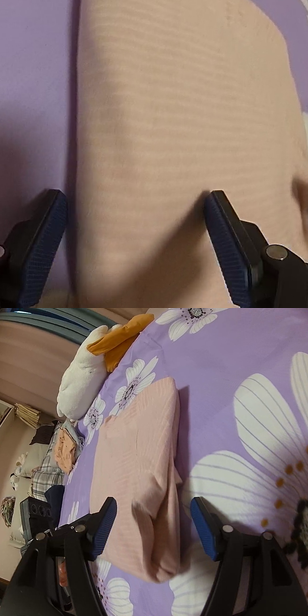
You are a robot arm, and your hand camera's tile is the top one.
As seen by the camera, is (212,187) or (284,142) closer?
(212,187)

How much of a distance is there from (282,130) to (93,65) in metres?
0.152

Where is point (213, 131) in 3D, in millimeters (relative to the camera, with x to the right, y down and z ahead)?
(30, -11, 141)

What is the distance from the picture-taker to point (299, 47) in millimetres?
399

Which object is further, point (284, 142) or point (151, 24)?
point (284, 142)

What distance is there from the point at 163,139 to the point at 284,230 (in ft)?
0.388

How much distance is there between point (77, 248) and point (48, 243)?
25mm

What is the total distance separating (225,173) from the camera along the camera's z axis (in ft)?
0.465

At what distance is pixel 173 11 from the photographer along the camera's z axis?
0.454 ft

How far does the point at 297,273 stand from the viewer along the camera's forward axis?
0.070 m

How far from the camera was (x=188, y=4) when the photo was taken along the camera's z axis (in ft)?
0.497

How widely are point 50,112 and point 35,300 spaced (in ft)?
0.249

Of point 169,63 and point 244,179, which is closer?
point 169,63

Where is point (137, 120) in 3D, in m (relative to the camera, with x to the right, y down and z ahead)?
(-0.007, -0.013, 0.113)

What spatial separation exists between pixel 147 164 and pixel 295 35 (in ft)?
1.388

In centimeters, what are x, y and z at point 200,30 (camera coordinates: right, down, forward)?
(2.8, -7.0, 15.3)

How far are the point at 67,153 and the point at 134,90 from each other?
0.039 m

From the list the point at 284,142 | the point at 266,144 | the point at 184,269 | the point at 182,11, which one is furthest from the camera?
the point at 284,142

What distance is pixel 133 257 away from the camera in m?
0.107

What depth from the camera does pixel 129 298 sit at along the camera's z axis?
0.104m

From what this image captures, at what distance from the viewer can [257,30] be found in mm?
219

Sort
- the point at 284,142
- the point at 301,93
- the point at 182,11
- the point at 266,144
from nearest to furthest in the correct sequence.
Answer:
the point at 182,11
the point at 266,144
the point at 284,142
the point at 301,93

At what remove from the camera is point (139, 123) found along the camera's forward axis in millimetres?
113
